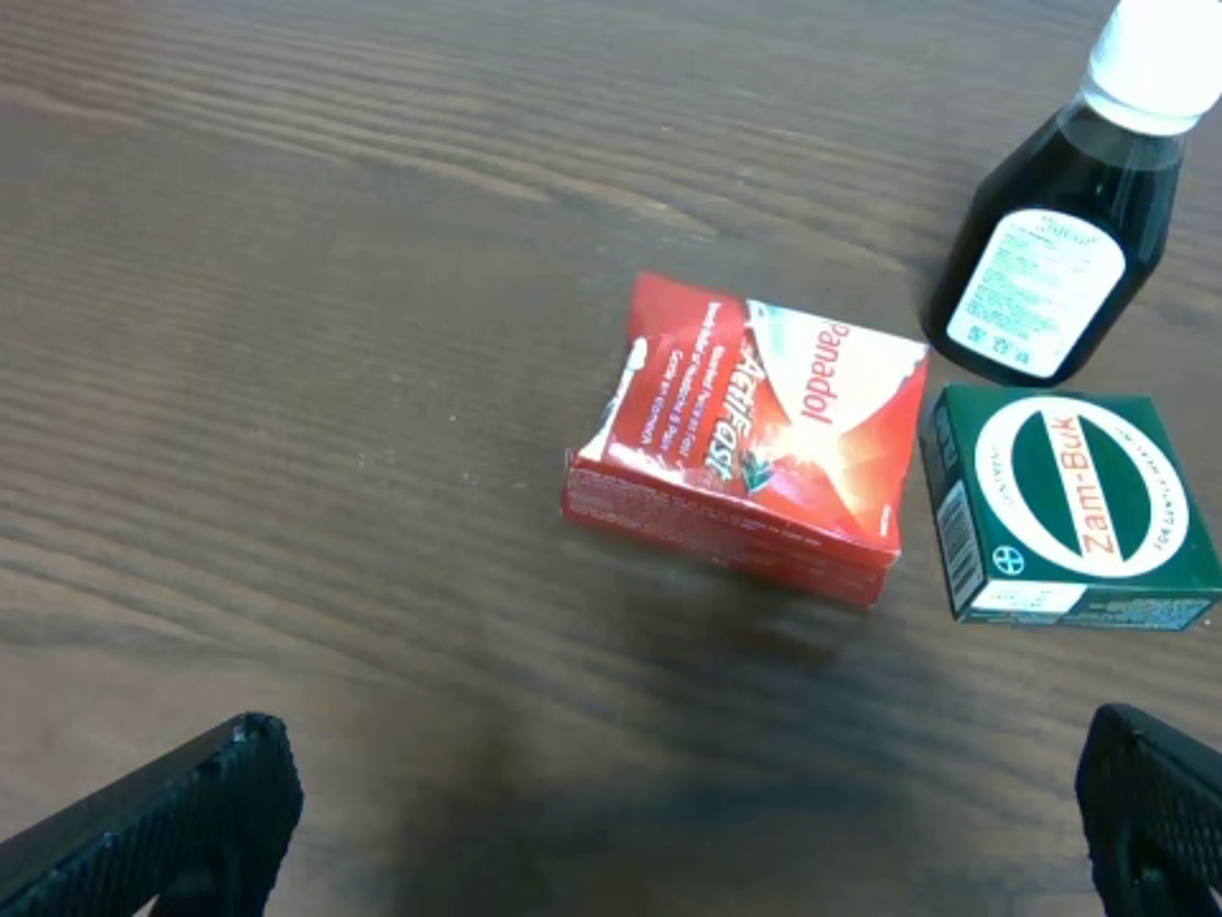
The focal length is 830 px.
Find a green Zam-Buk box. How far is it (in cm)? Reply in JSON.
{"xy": [1078, 548], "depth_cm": 20.7}
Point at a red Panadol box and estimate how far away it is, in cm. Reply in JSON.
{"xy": [744, 459], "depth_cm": 20.6}
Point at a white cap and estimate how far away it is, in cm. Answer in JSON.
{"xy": [1174, 42], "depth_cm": 18.6}
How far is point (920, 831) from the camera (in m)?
0.189
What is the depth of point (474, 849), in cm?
18.0
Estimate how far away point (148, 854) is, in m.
0.075
